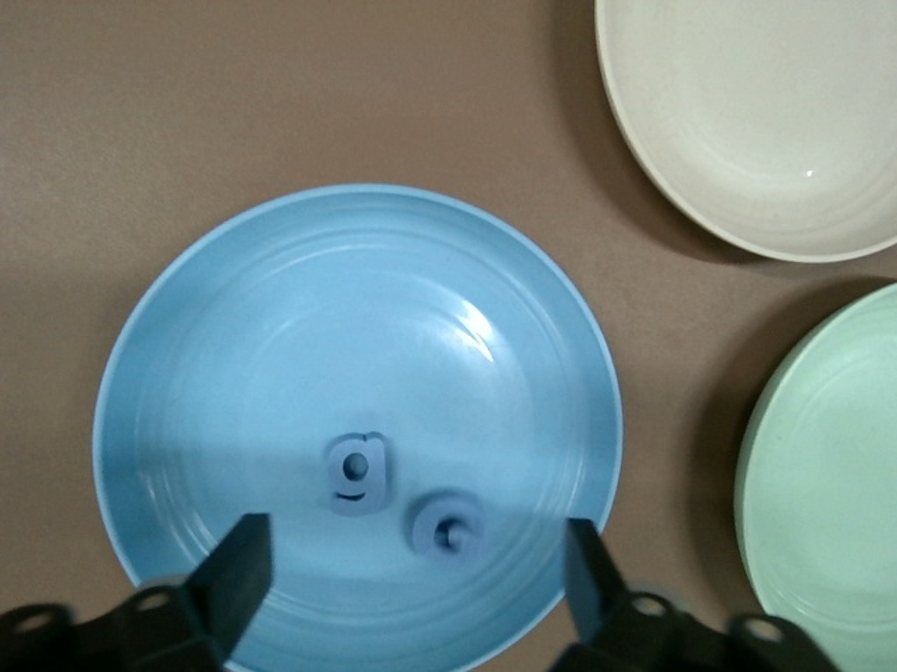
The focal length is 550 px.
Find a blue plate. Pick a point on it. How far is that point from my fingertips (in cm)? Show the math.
Where the fingertips would meet: at (418, 547), depth ≈ 16.4 cm
Blue plate: at (356, 311), depth ≈ 22.0 cm
Forward = object depth - fingertip depth = 22.0 - 16.4 = 5.6 cm
Right of the fingertips ≈ -2.9 cm
Down from the fingertips ≈ -7.5 cm
Straight-line distance = √(forward² + right² + down²) = √(5.6² + (-2.9)² + (-7.5)²) = 9.8 cm
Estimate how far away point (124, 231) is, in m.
0.208
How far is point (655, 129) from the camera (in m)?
0.229
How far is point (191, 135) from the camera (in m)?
0.209
